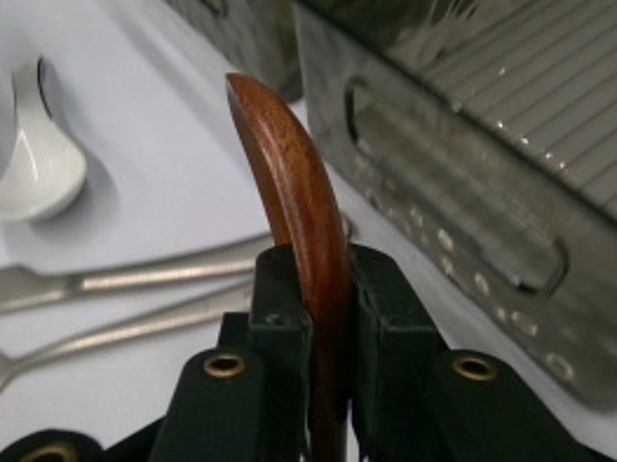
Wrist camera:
From where the picture was taken, the brown wooden spoon at (289, 165) is about 8.7 cm away.
From where the picture was taken, pixel (158, 19) is about 29.4 cm away.
From where the picture was taken, pixel (5, 313) is about 19.6 cm away.
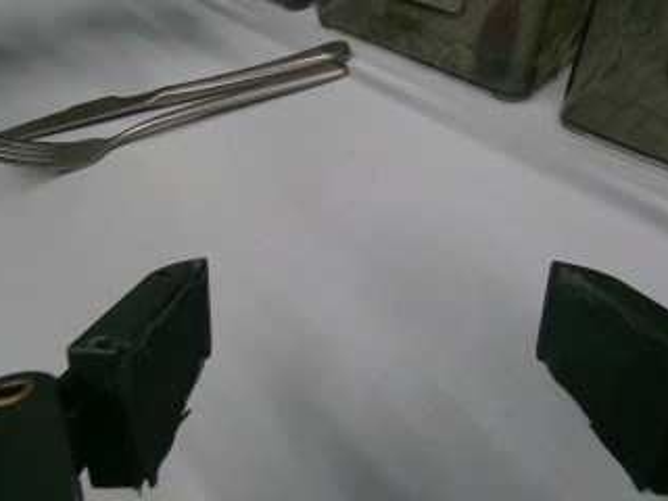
From where the picture was taken, the fork at (84, 147) is about 23.0 cm away.
From where the picture was taken, pixel (55, 203) is about 20.8 cm away.
From where the picture was taken, pixel (147, 358) is about 6.7 cm away.
